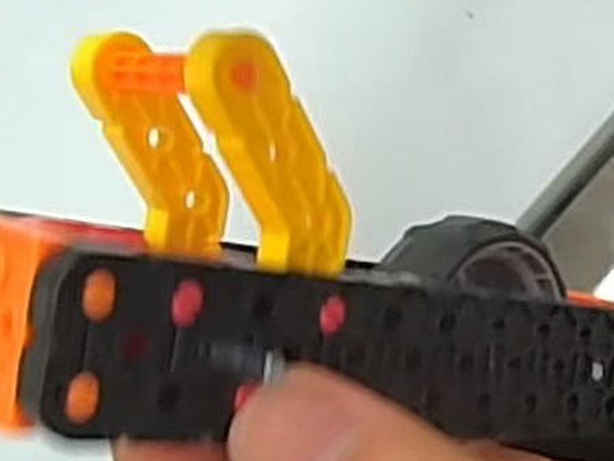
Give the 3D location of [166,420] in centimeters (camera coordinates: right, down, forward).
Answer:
(-1.8, 2.5, 14.1)

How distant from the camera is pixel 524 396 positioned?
0.189 metres

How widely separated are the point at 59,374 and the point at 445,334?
0.219 feet

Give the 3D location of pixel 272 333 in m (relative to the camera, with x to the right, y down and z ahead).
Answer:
(-0.005, 0.014, 0.152)

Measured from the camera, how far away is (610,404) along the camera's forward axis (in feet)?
0.682

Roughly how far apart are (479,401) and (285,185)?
5.3 centimetres

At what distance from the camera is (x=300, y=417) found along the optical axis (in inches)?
5.65

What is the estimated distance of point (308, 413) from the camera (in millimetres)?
144

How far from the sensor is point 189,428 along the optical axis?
0.472 ft

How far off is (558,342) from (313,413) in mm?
66

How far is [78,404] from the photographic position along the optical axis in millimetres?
132

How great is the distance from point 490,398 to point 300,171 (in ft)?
0.178

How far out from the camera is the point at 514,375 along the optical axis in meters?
0.187

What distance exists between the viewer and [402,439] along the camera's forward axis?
0.482 ft

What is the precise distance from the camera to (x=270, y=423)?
14.3 centimetres

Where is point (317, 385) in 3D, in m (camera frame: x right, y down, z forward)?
(0.002, 0.021, 0.147)
